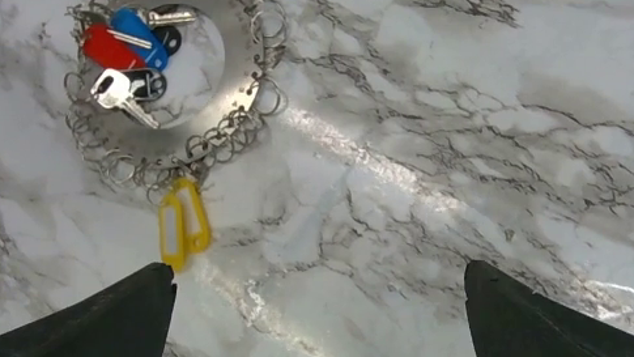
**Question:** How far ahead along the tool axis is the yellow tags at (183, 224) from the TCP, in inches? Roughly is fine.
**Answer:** 5 in

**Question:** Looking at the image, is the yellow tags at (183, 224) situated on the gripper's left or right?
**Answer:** left

